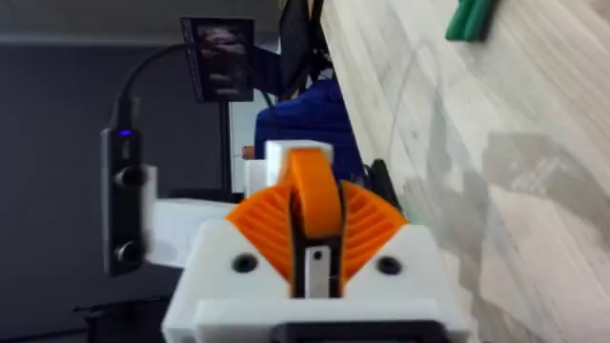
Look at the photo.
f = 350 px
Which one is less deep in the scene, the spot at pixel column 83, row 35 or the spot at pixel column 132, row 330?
The spot at pixel column 132, row 330
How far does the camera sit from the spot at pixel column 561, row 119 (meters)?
0.22 m
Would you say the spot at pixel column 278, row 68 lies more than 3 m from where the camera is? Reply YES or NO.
NO
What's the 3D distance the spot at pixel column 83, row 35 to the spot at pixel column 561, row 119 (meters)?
2.42 m
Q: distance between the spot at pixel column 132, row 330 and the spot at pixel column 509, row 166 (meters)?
1.42 m
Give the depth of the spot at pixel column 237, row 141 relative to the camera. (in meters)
2.00 m
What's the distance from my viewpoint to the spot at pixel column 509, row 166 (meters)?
0.26 m
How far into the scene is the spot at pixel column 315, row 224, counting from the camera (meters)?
0.14 m
